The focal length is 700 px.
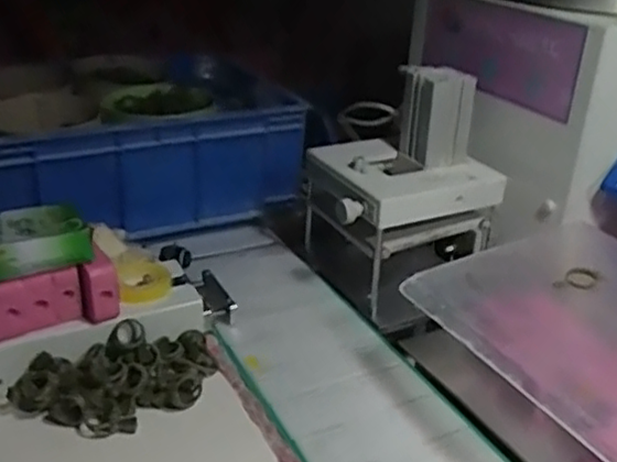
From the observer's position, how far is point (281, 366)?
20.80 inches

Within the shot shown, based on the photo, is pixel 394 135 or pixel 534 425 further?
pixel 394 135

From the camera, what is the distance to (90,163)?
2.083ft

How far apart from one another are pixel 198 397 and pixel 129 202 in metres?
0.26

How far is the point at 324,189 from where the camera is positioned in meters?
0.65

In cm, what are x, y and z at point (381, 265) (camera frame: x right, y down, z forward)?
(6.0, 2.9, 58.1)

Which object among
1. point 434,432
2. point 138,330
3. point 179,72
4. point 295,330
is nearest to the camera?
point 434,432

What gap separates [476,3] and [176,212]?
1.141 ft

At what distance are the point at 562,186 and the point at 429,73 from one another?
0.15m

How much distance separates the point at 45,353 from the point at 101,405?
58mm

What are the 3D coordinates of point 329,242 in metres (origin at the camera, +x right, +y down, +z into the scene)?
(0.021, 0.011, 0.693)

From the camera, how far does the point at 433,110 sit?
58.4 cm

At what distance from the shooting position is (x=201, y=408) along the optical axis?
1.611ft

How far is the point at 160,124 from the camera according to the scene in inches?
25.77

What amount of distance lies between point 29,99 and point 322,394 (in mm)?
412

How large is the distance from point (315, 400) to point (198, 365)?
87mm

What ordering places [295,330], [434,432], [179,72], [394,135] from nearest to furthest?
[434,432]
[295,330]
[394,135]
[179,72]

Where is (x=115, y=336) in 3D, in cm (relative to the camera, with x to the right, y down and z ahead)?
(-13.9, 7.6, 50.5)

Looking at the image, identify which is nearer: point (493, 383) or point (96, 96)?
point (493, 383)

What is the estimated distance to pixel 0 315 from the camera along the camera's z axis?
1.533ft

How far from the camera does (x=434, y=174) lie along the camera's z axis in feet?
1.93

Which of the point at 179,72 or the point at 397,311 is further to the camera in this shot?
the point at 179,72

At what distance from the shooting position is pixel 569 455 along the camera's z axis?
45.7 cm
